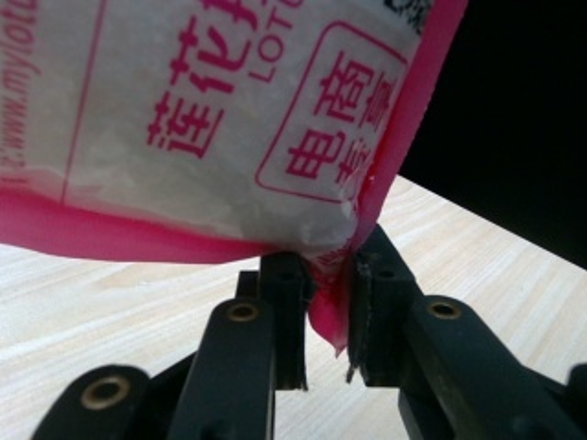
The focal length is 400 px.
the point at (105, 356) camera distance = 15.2 centimetres
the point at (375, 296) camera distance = 7.6 centimetres
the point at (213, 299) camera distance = 18.9 centimetres
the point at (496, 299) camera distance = 23.0 centimetres
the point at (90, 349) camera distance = 15.3 centimetres
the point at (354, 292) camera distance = 8.4 centimetres
